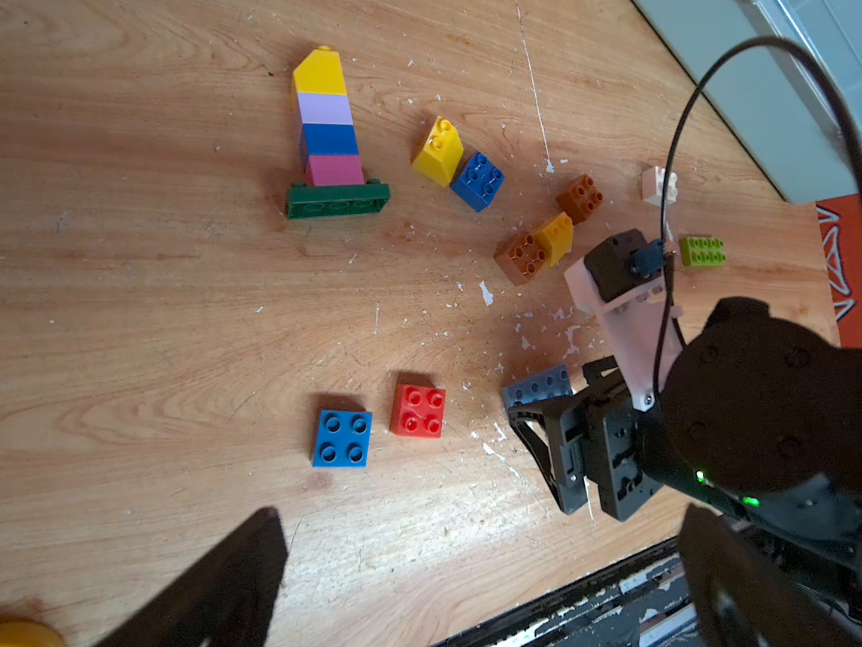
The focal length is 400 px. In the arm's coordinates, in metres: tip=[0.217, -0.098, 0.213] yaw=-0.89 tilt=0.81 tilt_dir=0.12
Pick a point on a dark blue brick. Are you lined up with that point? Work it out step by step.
Dark blue brick: pixel (346, 428)
Where the gripper would land if lowered straight down: (340, 437)
Offset right in the image ≈ 0.003 m
Offset up in the image ≈ 0.005 m
Image right, in the arm's axes = (cos(yaw), sin(yaw)) = (cos(-0.89), sin(-0.89)) = (0.629, -0.777)
Image up, in the arm's axes = (-sin(yaw), cos(yaw)) = (0.777, 0.629)
Move = offset right * image right + offset up * image up = 0.003 * (0.629, -0.777) + 0.005 * (0.777, 0.629) = (0.006, 0.001) m
New position = tip + move = (0.217, -0.098) + (0.006, 0.001) = (0.223, -0.097) m
Distance to move = sqrt(0.006^2 + 0.001^2) = 0.006 m
Lined up (within 0.02 m)? 0.006 < 0.02, so yes
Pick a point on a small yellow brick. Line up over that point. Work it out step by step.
Small yellow brick: pixel (438, 158)
Where the gripper would land if lowered straight down: (340, 437)
Offset right in the image ≈ 0.059 m
Offset up in the image ≈ 0.186 m
Image right, in the arm's axes = (cos(yaw), sin(yaw)) = (cos(-0.89), sin(-0.89)) = (0.629, -0.777)
Image up, in the arm's axes = (-sin(yaw), cos(yaw)) = (0.777, 0.629)
Move = offset right * image right + offset up * image up = 0.059 * (0.629, -0.777) + 0.186 * (0.777, 0.629) = (0.182, 0.071) m
New position = tip + move = (0.217, -0.098) + (0.182, 0.071) = (0.399, -0.027) m
Distance to move = sqrt(0.182^2 + 0.071^2) = 0.195 m
Lined up before moving (within 0.02 m)? 0.195 >= 0.02, so no
